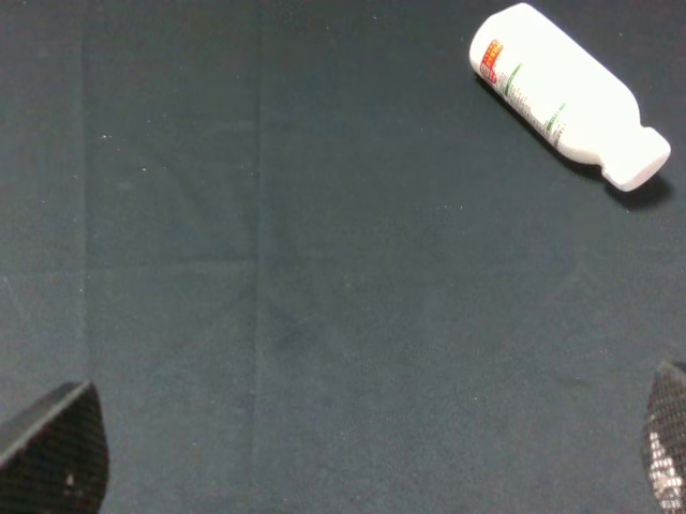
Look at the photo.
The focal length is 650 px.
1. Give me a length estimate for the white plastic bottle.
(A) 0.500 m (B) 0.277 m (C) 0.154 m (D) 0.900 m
(C) 0.154 m
